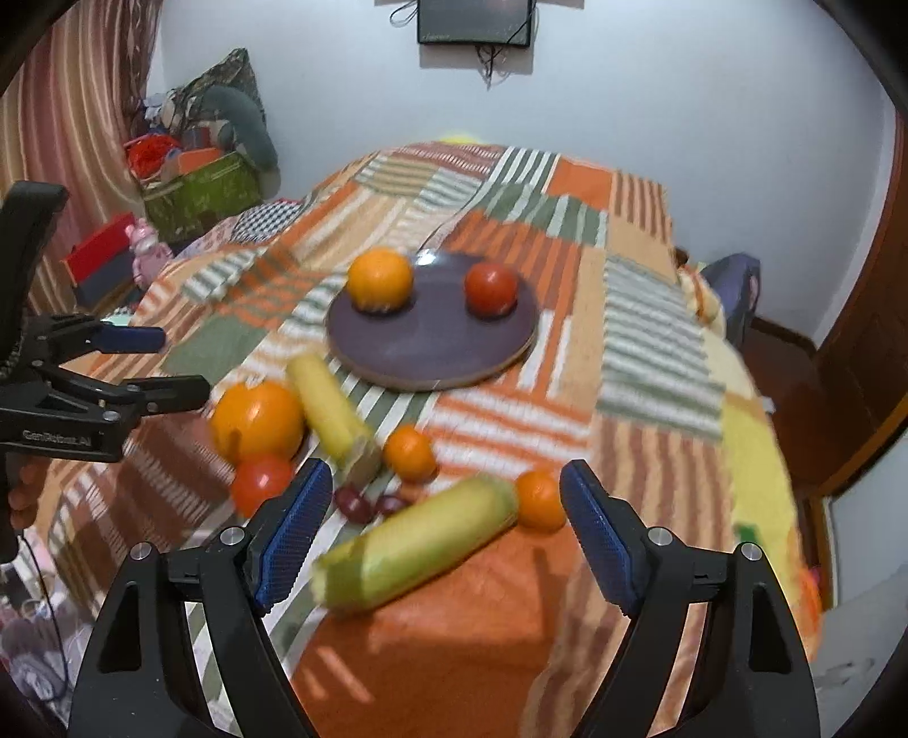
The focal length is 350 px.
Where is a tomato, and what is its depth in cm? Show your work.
Pixel: (490, 285)
Edges: (465, 290), (517, 290)
Apparent size = 517 − 465 = 52 px
Physical size ≈ 4.6 cm
Depth = focal length × physical size ÷ apparent size = 350 × 4.6 ÷ 52 = 31.0 cm
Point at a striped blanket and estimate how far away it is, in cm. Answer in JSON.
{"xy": [509, 644], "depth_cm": 13.6}
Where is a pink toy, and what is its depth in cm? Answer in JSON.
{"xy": [152, 255], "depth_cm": 68.1}
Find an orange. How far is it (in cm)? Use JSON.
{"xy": [379, 275], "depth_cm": 30.1}
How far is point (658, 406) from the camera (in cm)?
24.6
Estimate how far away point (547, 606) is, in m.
0.150
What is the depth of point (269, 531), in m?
0.074
